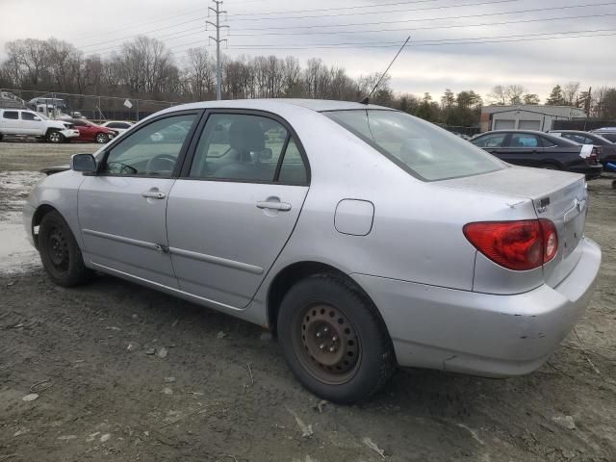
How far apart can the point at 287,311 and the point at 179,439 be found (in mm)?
837

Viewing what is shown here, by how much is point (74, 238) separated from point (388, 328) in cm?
293

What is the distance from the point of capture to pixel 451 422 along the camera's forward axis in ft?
8.68

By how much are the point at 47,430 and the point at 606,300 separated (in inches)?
168

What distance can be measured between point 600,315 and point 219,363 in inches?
117

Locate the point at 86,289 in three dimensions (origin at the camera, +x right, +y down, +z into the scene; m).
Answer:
(-1.93, 0.51, 4.45)

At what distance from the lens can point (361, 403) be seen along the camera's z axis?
2748mm

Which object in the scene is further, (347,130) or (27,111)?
(27,111)

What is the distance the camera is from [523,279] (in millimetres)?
2188

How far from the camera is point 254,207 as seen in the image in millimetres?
2857

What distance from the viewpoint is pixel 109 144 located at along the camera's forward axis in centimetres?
399

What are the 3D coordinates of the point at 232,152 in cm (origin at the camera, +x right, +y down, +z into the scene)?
(-47, -49, 320)

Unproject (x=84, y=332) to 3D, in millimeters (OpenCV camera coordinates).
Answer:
(-1583, 718, 3623)

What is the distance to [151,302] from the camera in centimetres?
421

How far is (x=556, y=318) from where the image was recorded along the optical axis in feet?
7.32

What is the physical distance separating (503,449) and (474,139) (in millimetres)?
11720

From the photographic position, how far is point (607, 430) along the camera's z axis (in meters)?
2.57

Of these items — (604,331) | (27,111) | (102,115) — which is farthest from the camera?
(102,115)

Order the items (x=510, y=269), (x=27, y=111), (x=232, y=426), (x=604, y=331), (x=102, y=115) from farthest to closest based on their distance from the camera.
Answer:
1. (x=102, y=115)
2. (x=27, y=111)
3. (x=604, y=331)
4. (x=232, y=426)
5. (x=510, y=269)

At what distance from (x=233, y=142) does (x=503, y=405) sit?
2201 mm

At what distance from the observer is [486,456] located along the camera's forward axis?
7.78 feet

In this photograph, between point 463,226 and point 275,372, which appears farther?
point 275,372

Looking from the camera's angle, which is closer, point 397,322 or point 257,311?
point 397,322
